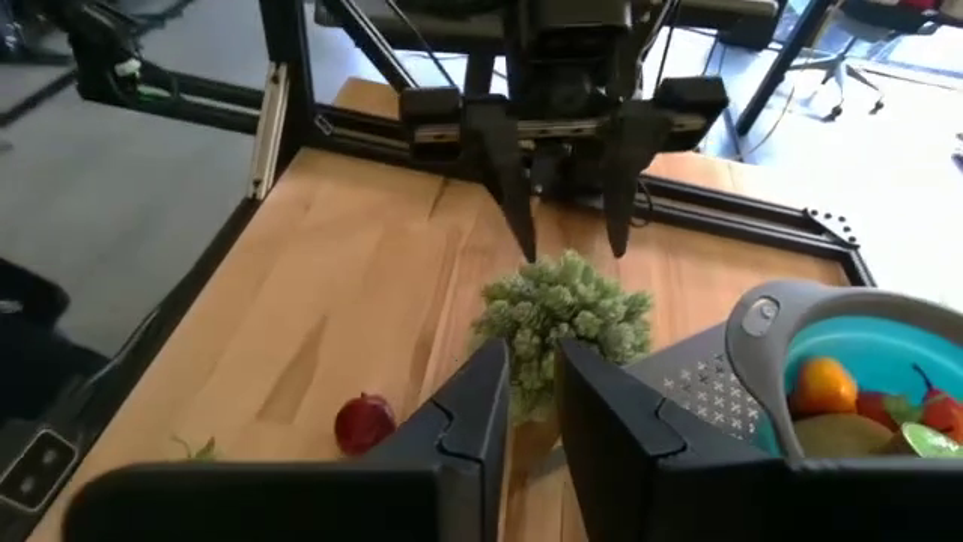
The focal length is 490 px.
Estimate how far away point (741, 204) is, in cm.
65.4
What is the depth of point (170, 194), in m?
1.649
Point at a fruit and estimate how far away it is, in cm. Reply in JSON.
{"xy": [366, 423], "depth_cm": 36.2}
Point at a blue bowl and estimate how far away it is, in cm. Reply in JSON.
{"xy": [877, 345], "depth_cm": 28.7}
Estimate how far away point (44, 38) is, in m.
2.135
